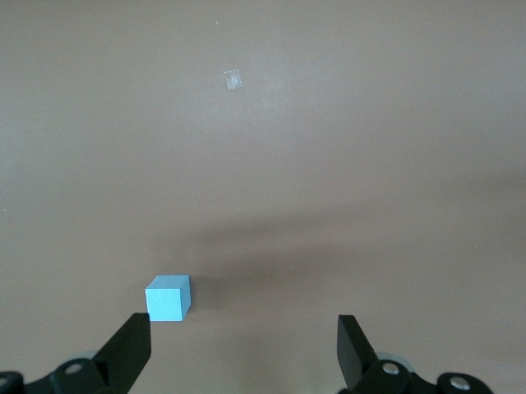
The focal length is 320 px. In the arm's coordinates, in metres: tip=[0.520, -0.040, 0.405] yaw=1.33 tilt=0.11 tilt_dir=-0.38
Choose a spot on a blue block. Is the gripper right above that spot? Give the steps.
Blue block: at (168, 301)
Going straight down, the gripper lands at: (263, 190)
Error right in the picture ≈ -0.160 m
Error up in the picture ≈ -0.175 m
Picture right, in the arm's axes = (cos(yaw), sin(yaw)) = (cos(1.33), sin(1.33)) = (0.238, 0.971)
Picture up, in the arm's axes = (-sin(yaw), cos(yaw)) = (-0.971, 0.238)
Move = error right * picture right + error up * picture up = -0.160 * (0.238, 0.971) + (-0.175) * (-0.971, 0.238) = (0.132, -0.197) m
Target = tip + move = (0.520, -0.040) + (0.132, -0.197) = (0.652, -0.237) m
Distance to move = sqrt(0.132^2 + (-0.197)^2) = 0.237 m
Lined up (within 0.02 m)? 0.237 >= 0.02, so no
